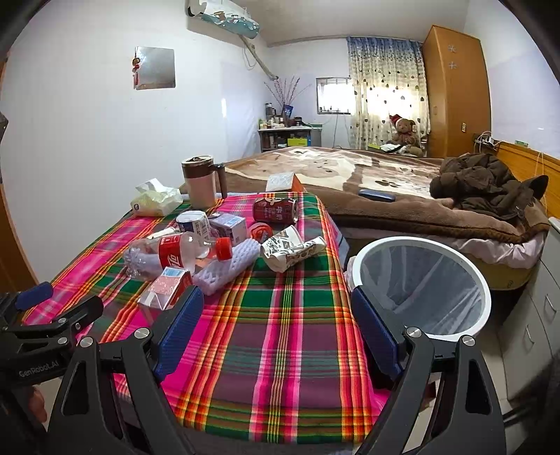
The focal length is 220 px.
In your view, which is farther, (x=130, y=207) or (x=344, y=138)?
(x=344, y=138)

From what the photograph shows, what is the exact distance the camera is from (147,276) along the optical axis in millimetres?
267

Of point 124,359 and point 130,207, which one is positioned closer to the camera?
point 124,359

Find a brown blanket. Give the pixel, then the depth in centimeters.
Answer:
(384, 182), 93.2 centimeters

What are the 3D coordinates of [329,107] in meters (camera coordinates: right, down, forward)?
(0.727, -1.641, 2.433)

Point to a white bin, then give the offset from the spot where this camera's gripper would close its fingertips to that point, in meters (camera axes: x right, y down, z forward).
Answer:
[423, 287], offset (0.300, 0.073, 0.223)

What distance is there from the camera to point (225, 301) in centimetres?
25.9

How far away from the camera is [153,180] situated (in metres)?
0.566

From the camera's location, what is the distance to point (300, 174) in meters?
1.041

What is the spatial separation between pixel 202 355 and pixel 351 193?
0.734m

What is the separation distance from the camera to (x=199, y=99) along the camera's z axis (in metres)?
1.594

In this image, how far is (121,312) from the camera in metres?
0.232

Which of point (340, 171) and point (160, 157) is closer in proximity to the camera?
point (340, 171)

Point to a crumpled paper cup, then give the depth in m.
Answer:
[292, 252], 0.285 m

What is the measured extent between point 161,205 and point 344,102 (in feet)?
8.818

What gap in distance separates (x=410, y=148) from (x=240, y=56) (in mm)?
2236

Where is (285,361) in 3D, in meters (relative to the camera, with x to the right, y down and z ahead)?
(0.010, 0.122, 0.180)

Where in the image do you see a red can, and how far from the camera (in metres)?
[274, 209], 0.421 metres

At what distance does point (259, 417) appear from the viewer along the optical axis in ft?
0.423

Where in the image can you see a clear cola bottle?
(168,253)

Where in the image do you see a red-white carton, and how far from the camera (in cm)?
(166, 287), 20.9 cm

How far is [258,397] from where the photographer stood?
14.7cm

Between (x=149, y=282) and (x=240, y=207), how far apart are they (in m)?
0.300
